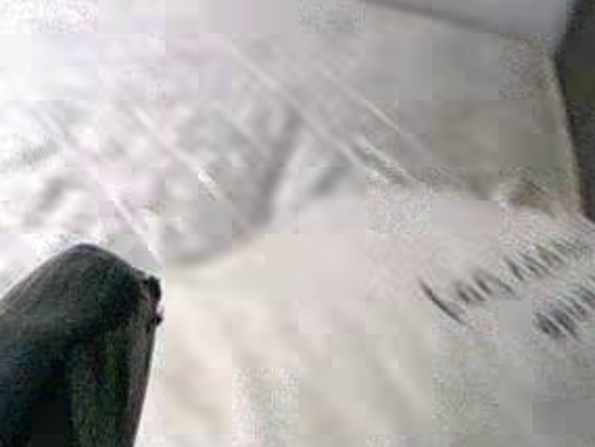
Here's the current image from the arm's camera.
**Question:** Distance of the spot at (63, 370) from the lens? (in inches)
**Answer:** It's 2.9 inches away.

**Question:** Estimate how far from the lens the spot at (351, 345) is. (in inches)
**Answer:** I'd say 15.5 inches.

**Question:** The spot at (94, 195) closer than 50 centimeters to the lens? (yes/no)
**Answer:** no

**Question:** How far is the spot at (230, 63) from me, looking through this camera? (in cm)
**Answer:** I'd estimate 101.3 centimeters.

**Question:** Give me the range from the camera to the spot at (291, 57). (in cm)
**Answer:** Maybe 106.4 centimeters.

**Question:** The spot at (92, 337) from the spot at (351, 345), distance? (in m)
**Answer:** Around 0.321 meters.

